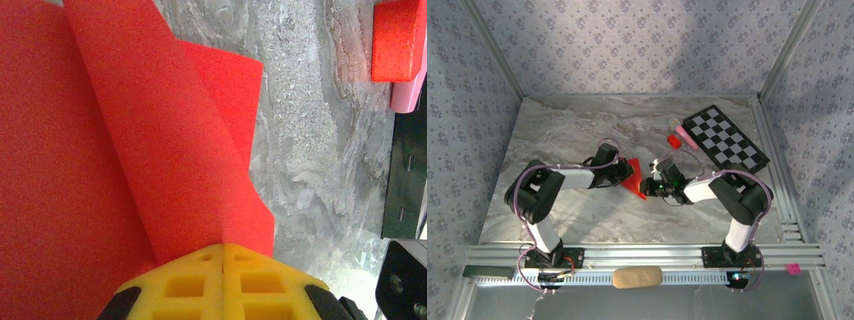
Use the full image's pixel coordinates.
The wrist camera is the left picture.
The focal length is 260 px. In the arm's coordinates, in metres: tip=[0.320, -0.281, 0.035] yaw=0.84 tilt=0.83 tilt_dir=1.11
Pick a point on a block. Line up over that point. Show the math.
Block: pixel (399, 40)
Going straight down, the gripper lands at: (195, 244)
Offset right in the image ≈ 0.192 m
Offset up in the image ≈ 0.096 m
Image right, in the arm's axes = (cos(yaw), sin(yaw)) = (cos(0.84), sin(0.84)) = (0.667, 0.745)
Image up, in the arm's axes = (-sin(yaw), cos(yaw)) = (-0.745, 0.667)
Move = offset right · image right + offset up · image up = 0.192 · (0.667, 0.745) + 0.096 · (-0.745, 0.667) = (0.057, 0.207) m
New position = tip + move = (0.320, -0.281) + (0.057, 0.207) = (0.377, -0.074) m
Distance to move = √(0.057² + 0.207²) = 0.215 m
Lined up to begin with (within 0.02 m)? 0.215 ≥ 0.02, so no
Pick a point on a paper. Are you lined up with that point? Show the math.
Paper: pixel (134, 134)
Going straight down, the gripper lands at: (195, 244)
Offset right in the image ≈ -0.026 m
Offset up in the image ≈ 0.047 m
Image right, in the arm's axes = (cos(yaw), sin(yaw)) = (cos(0.84), sin(0.84)) = (0.667, 0.745)
Image up, in the arm's axes = (-sin(yaw), cos(yaw)) = (-0.745, 0.667)
Move = offset right · image right + offset up · image up = -0.026 · (0.667, 0.745) + 0.047 · (-0.745, 0.667) = (-0.052, 0.012) m
New position = tip + move = (0.320, -0.281) + (-0.052, 0.012) = (0.268, -0.269) m
Distance to move = √((-0.052)² + 0.012²) = 0.053 m
Lined up (within 0.02 m)? 0.053 ≥ 0.02, so no
